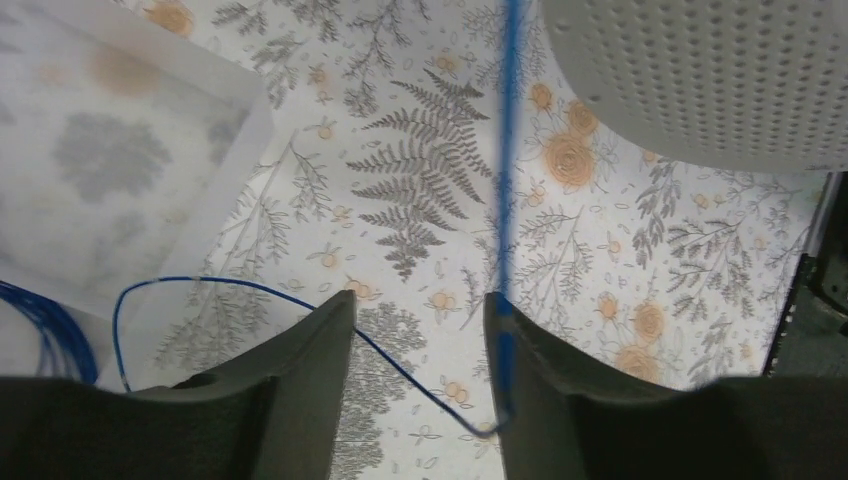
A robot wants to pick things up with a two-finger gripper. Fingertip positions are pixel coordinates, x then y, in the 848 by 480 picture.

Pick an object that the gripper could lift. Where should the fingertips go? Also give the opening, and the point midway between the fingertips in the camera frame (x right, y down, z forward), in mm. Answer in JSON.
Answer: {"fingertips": [[182, 215], [226, 241]], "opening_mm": 29, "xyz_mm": [-132, -10, 254]}

